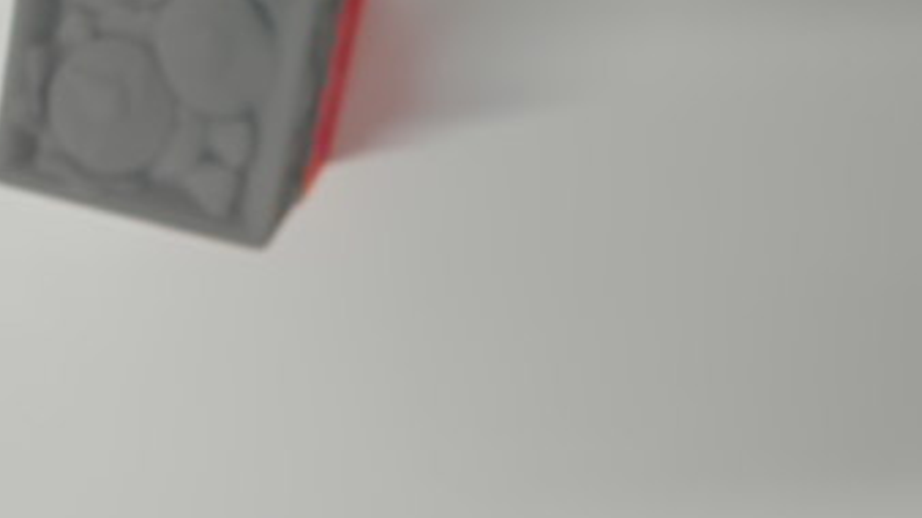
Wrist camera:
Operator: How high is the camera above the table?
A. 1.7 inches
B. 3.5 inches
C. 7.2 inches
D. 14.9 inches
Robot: D
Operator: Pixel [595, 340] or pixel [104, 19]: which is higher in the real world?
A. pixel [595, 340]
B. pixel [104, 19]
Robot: B
